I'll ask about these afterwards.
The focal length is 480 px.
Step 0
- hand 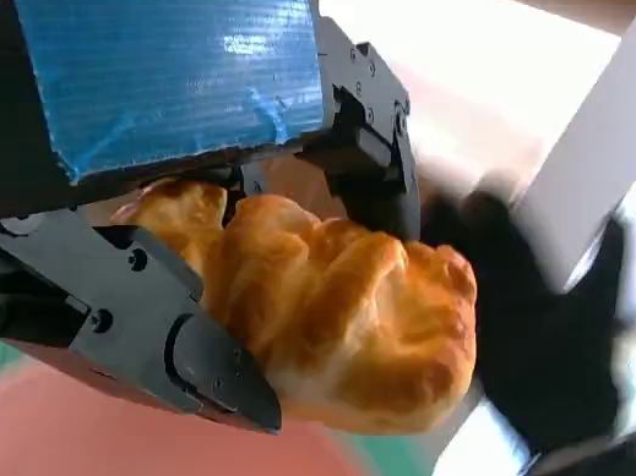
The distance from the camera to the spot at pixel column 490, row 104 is 176 cm.
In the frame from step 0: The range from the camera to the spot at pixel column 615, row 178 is 82 cm.
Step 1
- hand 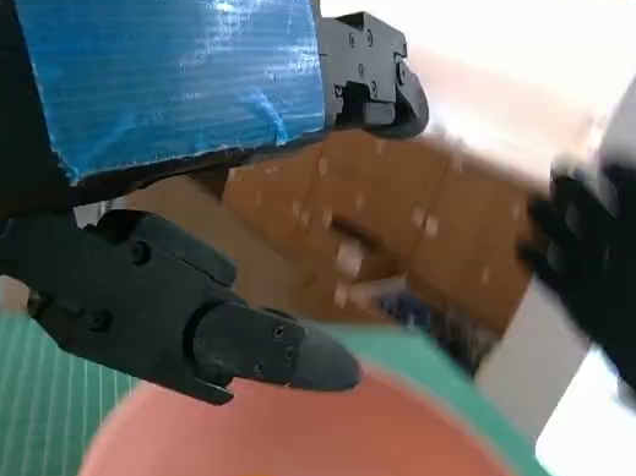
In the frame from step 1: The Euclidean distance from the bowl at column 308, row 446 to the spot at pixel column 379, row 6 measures 220 cm.
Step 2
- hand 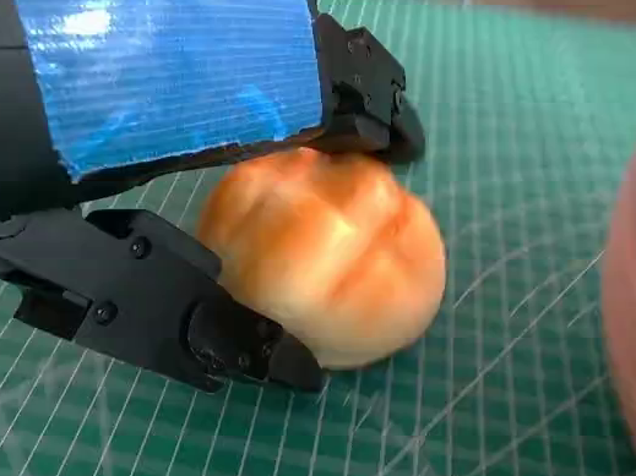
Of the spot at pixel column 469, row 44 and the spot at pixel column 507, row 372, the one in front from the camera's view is the spot at pixel column 507, row 372.
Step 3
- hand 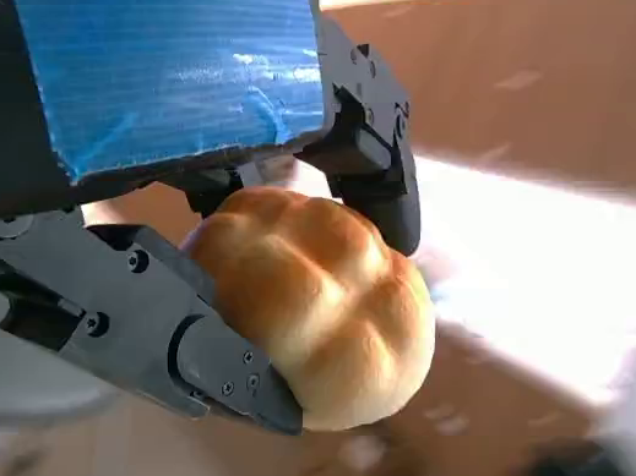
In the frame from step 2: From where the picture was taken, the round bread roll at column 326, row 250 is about 13 cm away.
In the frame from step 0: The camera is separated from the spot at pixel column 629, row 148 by 81 cm.
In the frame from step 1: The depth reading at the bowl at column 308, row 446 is 27 cm.
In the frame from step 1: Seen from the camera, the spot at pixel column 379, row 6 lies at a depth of 212 cm.
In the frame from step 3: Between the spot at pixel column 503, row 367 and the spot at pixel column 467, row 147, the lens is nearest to the spot at pixel column 503, row 367.
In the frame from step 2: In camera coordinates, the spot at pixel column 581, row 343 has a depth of 16 cm.
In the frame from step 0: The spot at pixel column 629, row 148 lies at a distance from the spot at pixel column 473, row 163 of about 101 cm.
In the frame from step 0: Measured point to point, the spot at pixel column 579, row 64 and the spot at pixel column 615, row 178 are 89 cm apart.
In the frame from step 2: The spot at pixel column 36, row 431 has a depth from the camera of 14 cm.
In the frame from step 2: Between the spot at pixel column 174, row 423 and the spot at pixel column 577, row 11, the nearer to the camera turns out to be the spot at pixel column 174, row 423.
